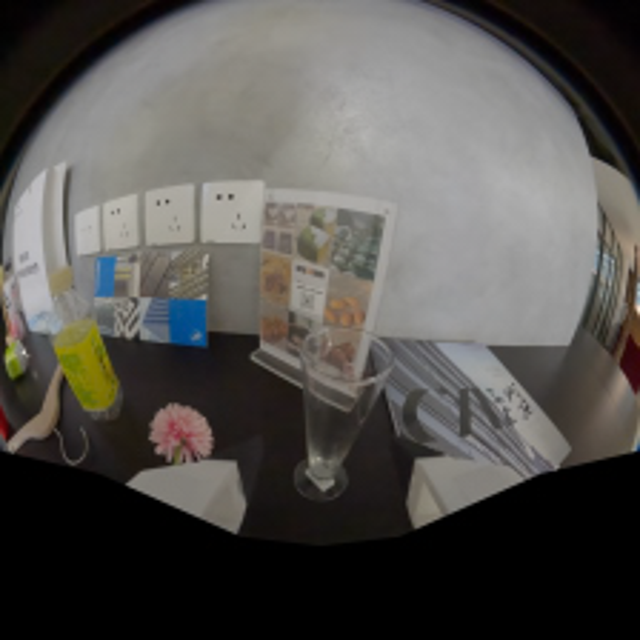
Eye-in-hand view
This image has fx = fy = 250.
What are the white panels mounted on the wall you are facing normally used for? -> Plugging in electrical devices
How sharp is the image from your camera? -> The image is somewhat soft and blurry, so small text is hard to read.
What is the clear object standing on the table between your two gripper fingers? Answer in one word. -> Glass
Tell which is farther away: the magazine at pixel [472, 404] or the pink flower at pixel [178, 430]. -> the magazine
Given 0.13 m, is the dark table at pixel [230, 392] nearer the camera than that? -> no
